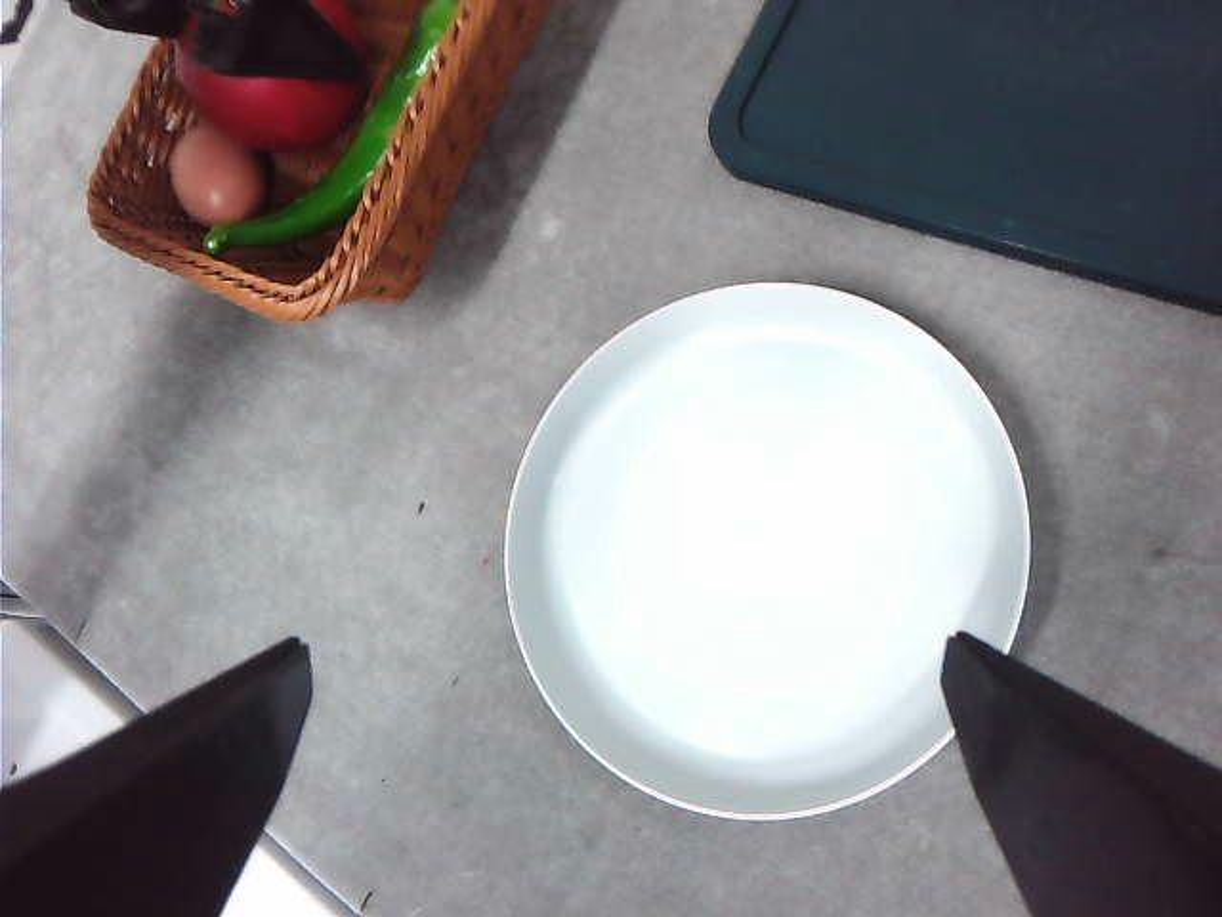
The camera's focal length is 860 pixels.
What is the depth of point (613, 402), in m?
0.342
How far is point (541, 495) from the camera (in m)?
0.340
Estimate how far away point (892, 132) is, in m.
0.324
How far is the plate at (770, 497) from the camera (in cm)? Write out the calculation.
Real size ≈ 18.3 cm
Opposite edges: (617, 774), (911, 323)
Size in pixels = √((911 - 617)² + (774 - 323)²) = 538 px
Distance = focal length × real size / size in pixels = 860 × 18.3 / 538 = 29.3 cm
